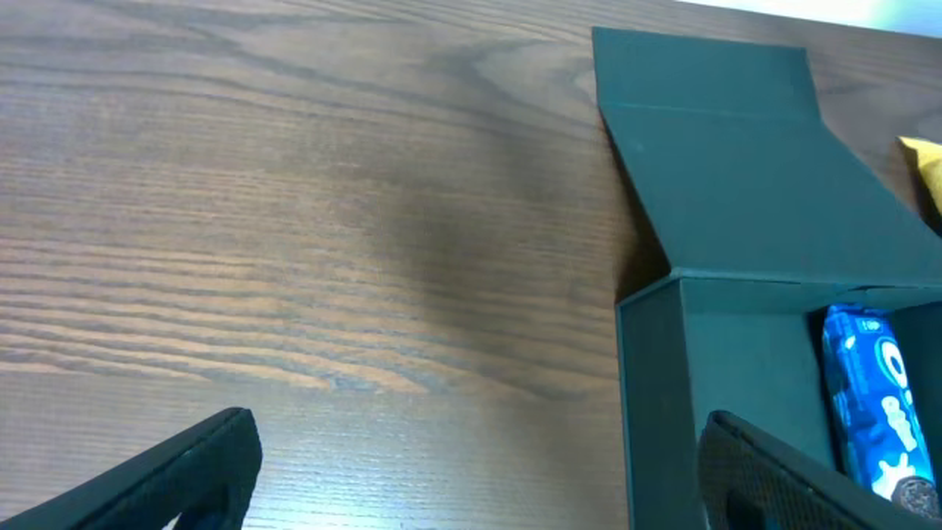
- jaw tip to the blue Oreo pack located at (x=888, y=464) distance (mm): 326
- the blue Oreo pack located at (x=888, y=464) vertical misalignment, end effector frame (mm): 161 down
